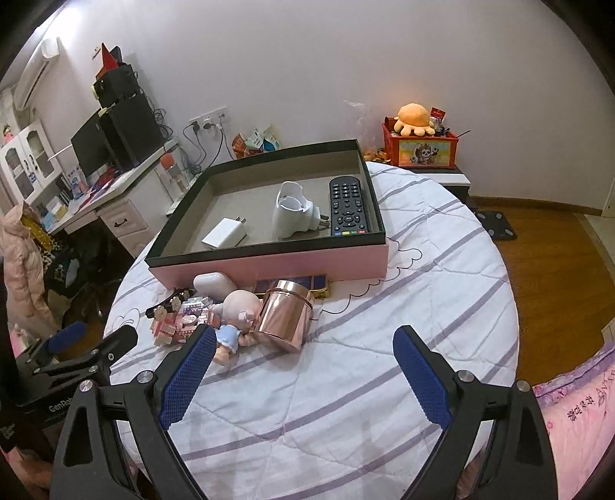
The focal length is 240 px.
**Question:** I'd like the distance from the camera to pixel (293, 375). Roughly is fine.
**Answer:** 19 centimeters

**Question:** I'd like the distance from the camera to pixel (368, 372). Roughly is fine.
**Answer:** 17 centimeters

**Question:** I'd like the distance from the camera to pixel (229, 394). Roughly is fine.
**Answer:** 18 centimeters

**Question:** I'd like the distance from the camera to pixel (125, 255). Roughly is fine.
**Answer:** 166 centimeters

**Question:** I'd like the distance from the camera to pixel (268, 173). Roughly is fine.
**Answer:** 40 centimeters

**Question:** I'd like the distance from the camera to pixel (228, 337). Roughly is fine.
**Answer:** 20 centimeters

